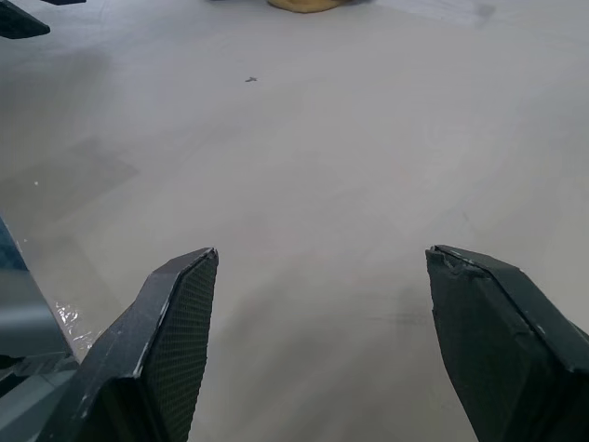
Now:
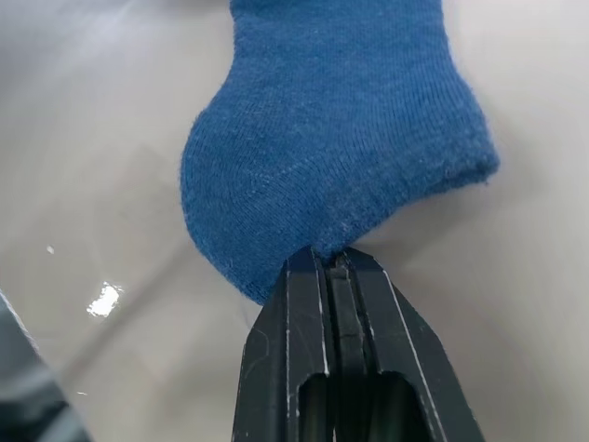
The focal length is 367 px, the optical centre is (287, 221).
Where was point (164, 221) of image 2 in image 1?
[120, 175]
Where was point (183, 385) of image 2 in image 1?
[104, 251]
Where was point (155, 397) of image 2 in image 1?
[86, 255]
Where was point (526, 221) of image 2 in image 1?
[301, 192]
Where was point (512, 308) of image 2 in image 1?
[281, 226]
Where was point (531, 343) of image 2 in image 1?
[284, 240]
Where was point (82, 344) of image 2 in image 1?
[49, 230]
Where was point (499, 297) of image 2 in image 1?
[277, 221]
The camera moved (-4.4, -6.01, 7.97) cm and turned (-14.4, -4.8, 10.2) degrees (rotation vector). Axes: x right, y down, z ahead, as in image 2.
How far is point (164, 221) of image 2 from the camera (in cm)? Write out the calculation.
In image 1: (120, 175)
Lens distortion: small
With the camera's turn undone = (120, 175) rotated by (14.4, 4.8, -10.2) degrees = (134, 109)
Disparity in y = 109 - 221 = -112 px
Pixels from centre = 109 - 221 = -112 px
Depth = (focal length * move down - pixels from centre * move ahead) / disparity = (367 * (-6.01) - (-112) * 7.97) / (-112) = (-2205.67 - (-892.64)) / (-112) = -1313.03 / (-112) = 11.7 cm
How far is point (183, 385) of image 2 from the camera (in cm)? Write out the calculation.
In image 1: (104, 251)
Lens distortion: small
With the camera's turn undone = (104, 251) rotated by (14.4, 4.8, -10.2) degrees = (141, 188)
Disparity in y = 188 - 385 = -197 px
Pixels from centre = 188 - 221 = -33 px
Depth = (focal length * move down - pixels from centre * move ahead) / disparity = (367 * (-6.01) - (-33) * 7.97) / (-197) = (-2205.67 - (-263.01)) / (-197) = -1942.66 / (-197) = 9.9 cm
